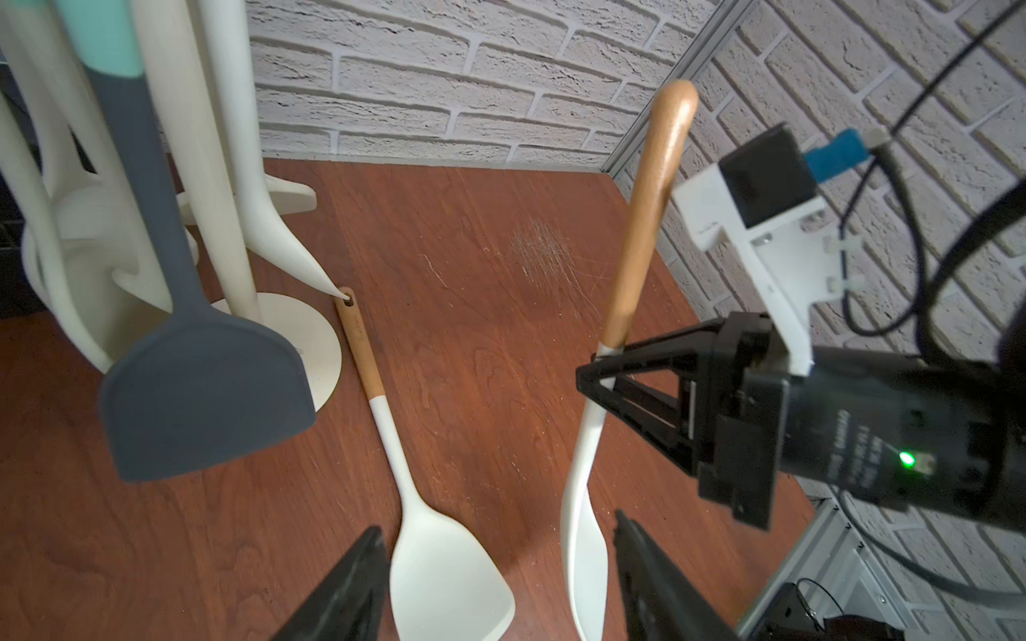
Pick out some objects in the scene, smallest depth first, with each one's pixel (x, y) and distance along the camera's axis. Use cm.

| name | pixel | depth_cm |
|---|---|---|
| white kitchen utensil | [177, 83] | 13.9 |
| white utensil holder | [215, 145] | 16.4 |
| gray spatula | [209, 387] | 19.4 |
| white kitchen utensil | [265, 233] | 21.7 |
| white kitchen utensil | [444, 586] | 31.7 |

